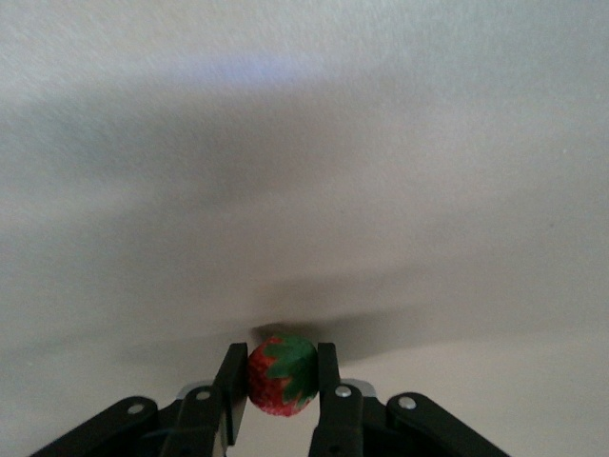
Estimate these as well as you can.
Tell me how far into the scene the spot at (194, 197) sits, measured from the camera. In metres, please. Approx. 0.133 m.
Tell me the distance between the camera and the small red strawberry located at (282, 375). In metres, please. Approx. 0.137 m.
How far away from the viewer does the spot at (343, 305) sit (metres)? Approx. 0.156 m.
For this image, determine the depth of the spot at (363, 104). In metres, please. Approx. 0.120 m.
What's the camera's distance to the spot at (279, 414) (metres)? Approx. 0.141 m.
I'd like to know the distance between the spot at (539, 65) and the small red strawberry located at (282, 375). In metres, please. Approx. 0.137 m.
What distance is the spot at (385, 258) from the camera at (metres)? Approx. 0.146 m.
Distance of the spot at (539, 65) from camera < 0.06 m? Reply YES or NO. NO.
